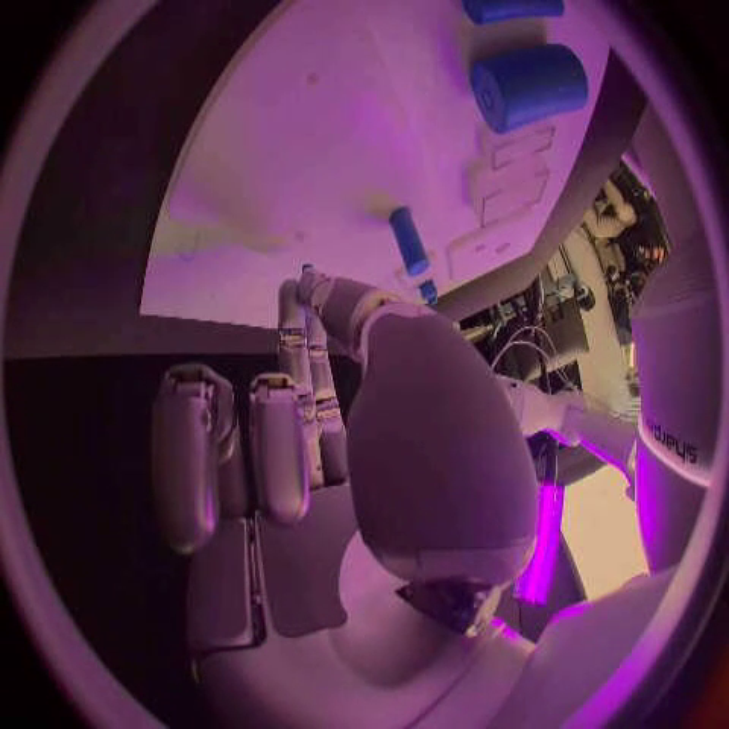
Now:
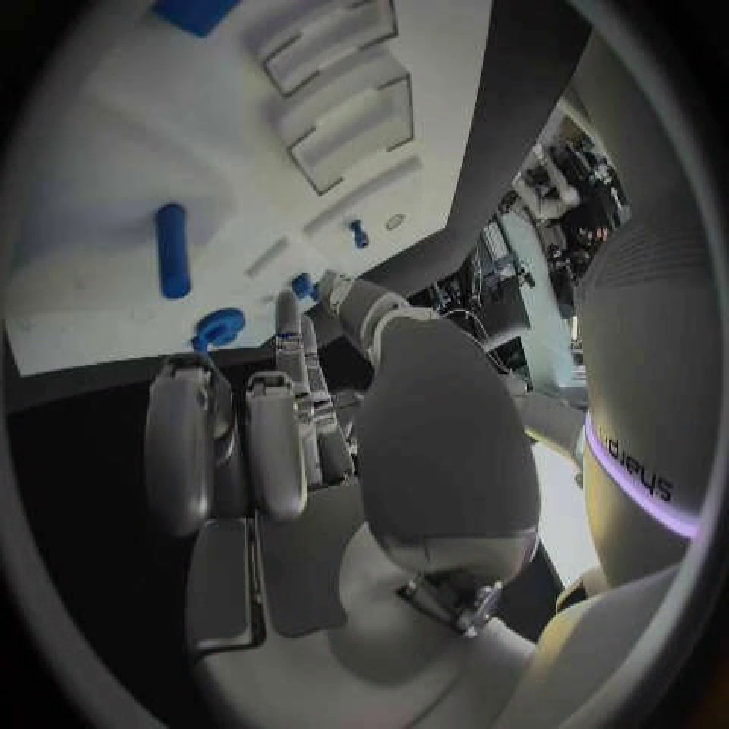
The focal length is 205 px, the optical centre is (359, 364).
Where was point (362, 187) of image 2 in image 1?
[493, 222]
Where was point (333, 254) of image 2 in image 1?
[457, 268]
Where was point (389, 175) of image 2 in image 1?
[511, 216]
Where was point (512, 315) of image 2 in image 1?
[572, 336]
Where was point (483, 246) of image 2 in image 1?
[545, 266]
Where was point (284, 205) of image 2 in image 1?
[448, 227]
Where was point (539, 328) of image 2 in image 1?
[598, 352]
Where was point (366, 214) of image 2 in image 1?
[489, 242]
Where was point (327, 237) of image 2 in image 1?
[460, 255]
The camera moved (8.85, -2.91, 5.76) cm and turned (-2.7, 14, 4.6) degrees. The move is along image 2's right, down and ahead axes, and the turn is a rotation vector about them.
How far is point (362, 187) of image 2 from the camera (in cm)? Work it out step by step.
In image 1: (493, 222)
Lens distortion: too large to triangulate
Depth ≈ 14.2 cm
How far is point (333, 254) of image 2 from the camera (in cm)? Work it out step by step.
In image 1: (457, 268)
Lens distortion: too large to triangulate
Depth ≈ 21.4 cm
